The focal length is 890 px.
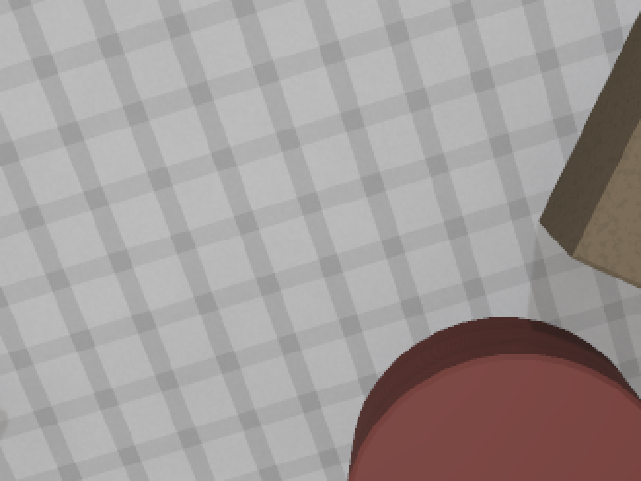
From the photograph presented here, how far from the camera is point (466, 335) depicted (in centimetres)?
15.5

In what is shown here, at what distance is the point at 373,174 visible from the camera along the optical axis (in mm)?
161

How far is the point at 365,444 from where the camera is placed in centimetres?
14.6

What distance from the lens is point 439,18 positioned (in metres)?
0.155

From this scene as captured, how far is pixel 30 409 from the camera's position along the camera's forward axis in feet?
0.573

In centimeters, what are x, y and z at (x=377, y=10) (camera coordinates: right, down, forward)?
(1.0, -4.0, 15.5)

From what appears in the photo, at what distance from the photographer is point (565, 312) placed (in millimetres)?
162

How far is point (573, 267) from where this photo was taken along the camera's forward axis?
0.161m

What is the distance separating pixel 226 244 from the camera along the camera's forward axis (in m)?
0.165

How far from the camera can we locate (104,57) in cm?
16.1
